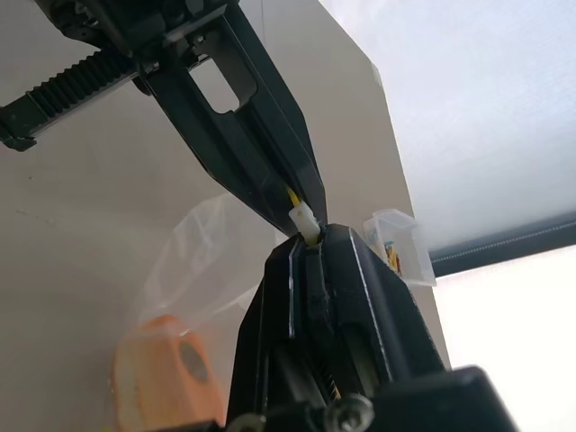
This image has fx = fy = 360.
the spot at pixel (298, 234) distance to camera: 10 cm
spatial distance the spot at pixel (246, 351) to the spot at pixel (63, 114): 9 cm
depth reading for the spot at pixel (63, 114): 11 cm
